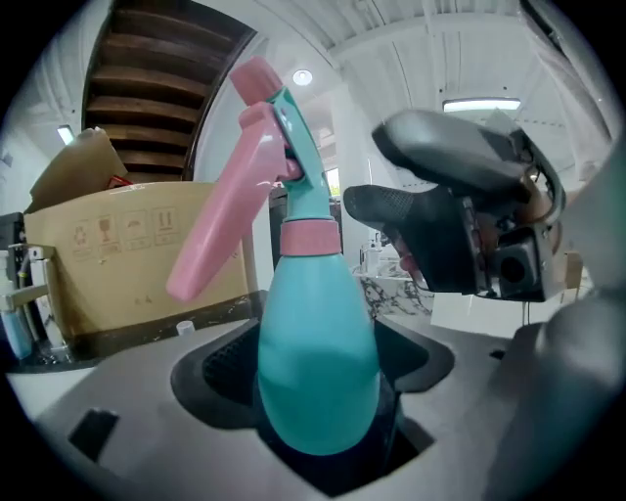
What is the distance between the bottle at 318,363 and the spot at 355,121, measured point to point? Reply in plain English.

roughly 63.4 inches

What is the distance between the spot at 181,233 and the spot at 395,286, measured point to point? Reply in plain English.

roughly 27.6 inches

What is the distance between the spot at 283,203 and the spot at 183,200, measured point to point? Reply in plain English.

roughly 26.7 inches

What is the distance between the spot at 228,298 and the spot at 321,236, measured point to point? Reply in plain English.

roughly 14.6 inches

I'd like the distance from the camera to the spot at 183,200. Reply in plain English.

Depth: 8.8 inches.

